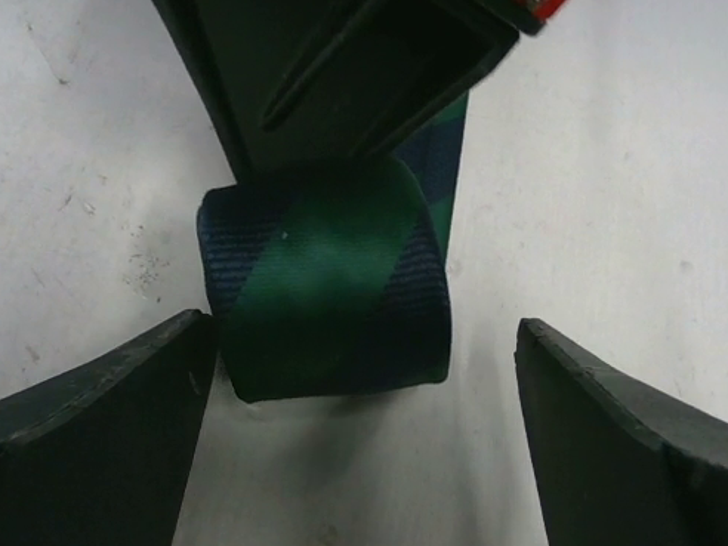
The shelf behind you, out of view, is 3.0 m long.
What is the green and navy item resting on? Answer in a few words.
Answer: On a pale, scuffed surface
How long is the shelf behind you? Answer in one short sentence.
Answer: The shelf behind me is 3.0 m long.
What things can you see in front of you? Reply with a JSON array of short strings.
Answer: ["rolled striped fabric strip", "dark gripper fingers", "dark object with a red part", "pale scuffed surface"]
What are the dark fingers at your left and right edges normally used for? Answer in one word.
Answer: Grasping
